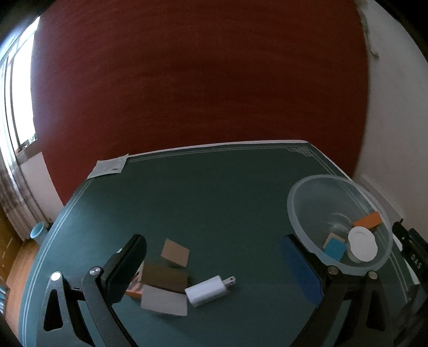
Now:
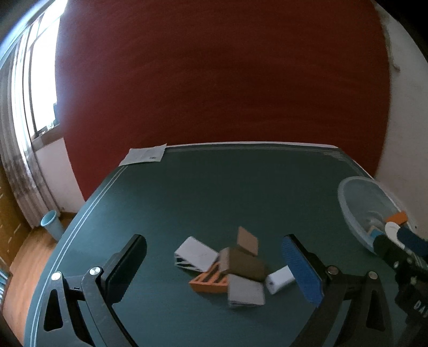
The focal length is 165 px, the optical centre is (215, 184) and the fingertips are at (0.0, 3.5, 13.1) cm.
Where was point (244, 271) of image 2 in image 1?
[160, 283]
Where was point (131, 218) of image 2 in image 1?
[91, 230]
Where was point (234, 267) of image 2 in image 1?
[147, 279]
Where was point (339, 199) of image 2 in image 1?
[287, 203]
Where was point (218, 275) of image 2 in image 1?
[139, 285]
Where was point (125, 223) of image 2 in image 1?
[87, 235]
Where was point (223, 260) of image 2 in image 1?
[140, 272]
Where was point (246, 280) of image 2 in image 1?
[164, 291]
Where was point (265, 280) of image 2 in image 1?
[186, 292]
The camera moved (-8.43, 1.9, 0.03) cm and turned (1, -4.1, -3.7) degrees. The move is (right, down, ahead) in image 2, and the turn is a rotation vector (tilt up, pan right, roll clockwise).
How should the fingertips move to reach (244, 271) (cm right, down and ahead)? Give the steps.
Match in image 1: (160, 283)
Lens distortion: too large to triangulate
Depth ≈ 14.8 cm
Right of the camera ≈ 3.0 cm
Down from the camera ≈ 8.9 cm
From the fingertips = (right, down, depth) - fingertips = (3.0, 8.9, 14.8) - (0.0, 3.5, 13.1) = (3.0, 5.4, 1.7) cm
Would the fingertips close on that exact spot? no
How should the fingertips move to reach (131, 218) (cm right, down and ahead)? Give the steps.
Match in image 1: (91, 230)
Lens distortion: too large to triangulate
Depth ≈ 26.5 cm
Right of the camera ≈ -15.0 cm
Down from the camera ≈ 6.1 cm
From the fingertips = (right, down, depth) - fingertips = (-15.0, 6.1, 26.5) - (0.0, 3.5, 13.1) = (-15.0, 2.6, 13.4) cm
Would the fingertips close on that exact spot? no
